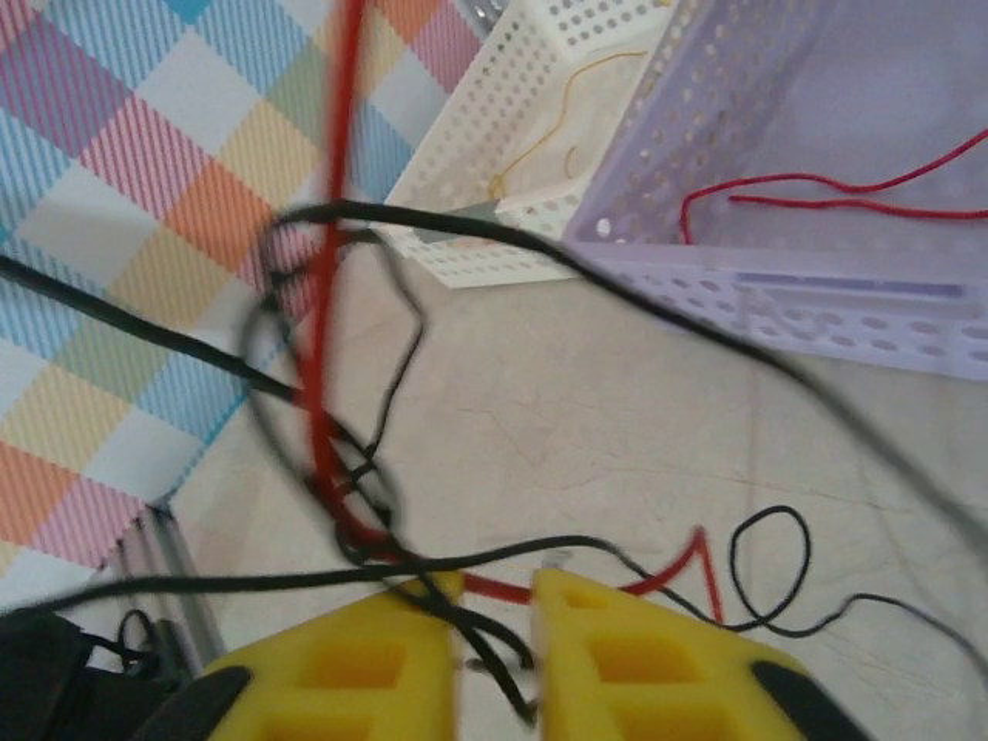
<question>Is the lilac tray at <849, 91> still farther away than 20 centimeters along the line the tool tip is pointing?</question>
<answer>Yes.</answer>
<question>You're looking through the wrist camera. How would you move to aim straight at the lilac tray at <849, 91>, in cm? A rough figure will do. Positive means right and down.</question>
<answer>+20, -7</answer>
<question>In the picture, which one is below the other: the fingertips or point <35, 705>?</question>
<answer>Point <35, 705>.</answer>
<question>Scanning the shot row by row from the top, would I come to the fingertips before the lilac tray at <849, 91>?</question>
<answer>No.</answer>
